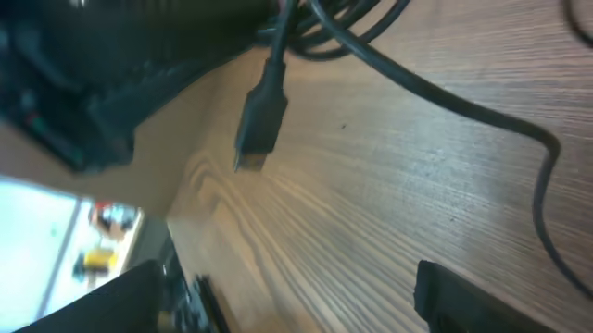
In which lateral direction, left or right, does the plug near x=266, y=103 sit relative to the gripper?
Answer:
Left
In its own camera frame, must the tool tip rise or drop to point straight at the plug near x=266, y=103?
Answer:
Up
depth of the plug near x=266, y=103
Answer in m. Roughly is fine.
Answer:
About 0.12m
